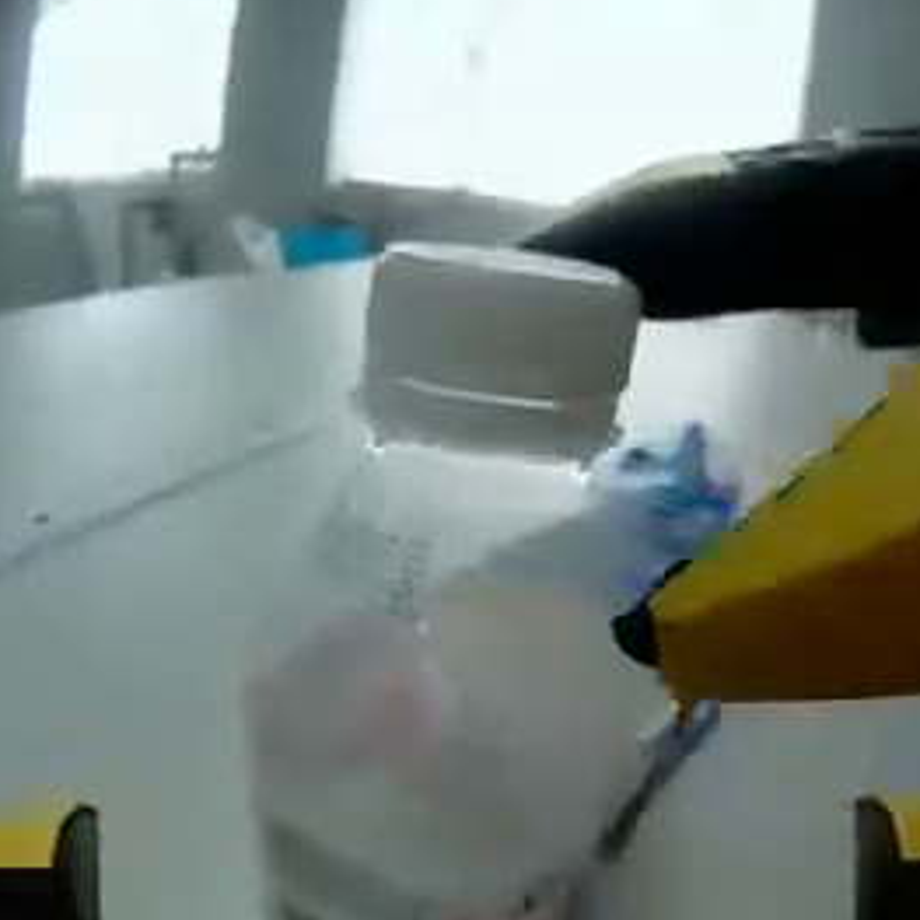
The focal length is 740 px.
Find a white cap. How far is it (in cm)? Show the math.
Pixel: (498, 344)
Edges: (369, 331), (629, 363)
Span in the image = √((629 - 369)² + (363 - 331)²) = 262 px
True span ≈ 3.0 cm
Depth = focal length · true span / span in the image = 740 · 3.0 / 262 = 8.5 cm
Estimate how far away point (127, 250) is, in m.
2.838
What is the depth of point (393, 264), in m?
0.080
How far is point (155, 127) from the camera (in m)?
3.061
